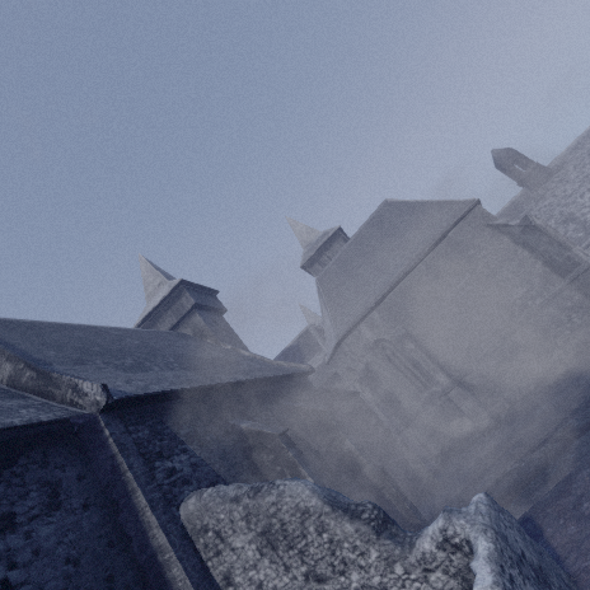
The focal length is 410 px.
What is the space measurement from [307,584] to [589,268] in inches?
680

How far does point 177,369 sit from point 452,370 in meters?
14.0

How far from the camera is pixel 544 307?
19340 mm

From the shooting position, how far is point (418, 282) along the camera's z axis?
2180 cm

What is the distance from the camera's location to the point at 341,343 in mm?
23737

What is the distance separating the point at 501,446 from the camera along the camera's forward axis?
16240mm

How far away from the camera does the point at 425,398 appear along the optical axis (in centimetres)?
2182

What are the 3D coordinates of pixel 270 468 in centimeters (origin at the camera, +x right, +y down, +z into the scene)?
(-70, 449, 1078)

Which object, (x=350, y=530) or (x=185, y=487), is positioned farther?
(x=185, y=487)

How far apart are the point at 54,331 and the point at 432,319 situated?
17.2 metres

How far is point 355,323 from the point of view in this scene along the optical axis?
907 inches

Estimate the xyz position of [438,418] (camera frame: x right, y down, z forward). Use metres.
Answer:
(6.89, 6.05, 21.30)

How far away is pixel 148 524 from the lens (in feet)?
23.3

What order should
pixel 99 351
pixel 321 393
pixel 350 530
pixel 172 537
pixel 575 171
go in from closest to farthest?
pixel 350 530, pixel 172 537, pixel 99 351, pixel 321 393, pixel 575 171

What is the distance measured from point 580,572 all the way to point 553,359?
14108mm

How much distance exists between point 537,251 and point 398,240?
256 inches

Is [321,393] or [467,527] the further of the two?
[321,393]

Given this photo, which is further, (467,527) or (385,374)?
(385,374)

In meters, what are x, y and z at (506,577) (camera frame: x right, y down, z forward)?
(2.28, 3.09, 4.91)

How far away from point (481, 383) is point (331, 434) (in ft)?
31.0

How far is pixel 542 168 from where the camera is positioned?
35.2 meters

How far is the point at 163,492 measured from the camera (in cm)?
766

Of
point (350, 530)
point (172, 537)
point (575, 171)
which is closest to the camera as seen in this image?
point (350, 530)
